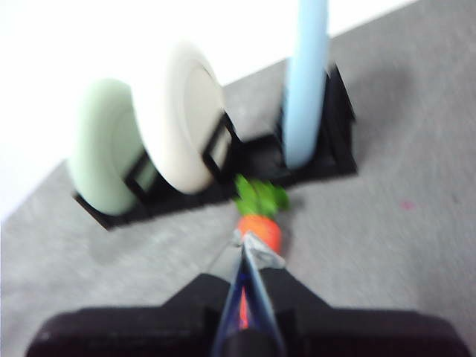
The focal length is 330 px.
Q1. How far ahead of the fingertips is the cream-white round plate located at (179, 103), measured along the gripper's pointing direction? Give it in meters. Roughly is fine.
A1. 0.27 m

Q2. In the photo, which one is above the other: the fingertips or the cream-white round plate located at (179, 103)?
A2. the cream-white round plate located at (179, 103)

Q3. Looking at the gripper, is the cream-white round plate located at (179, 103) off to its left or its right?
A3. left

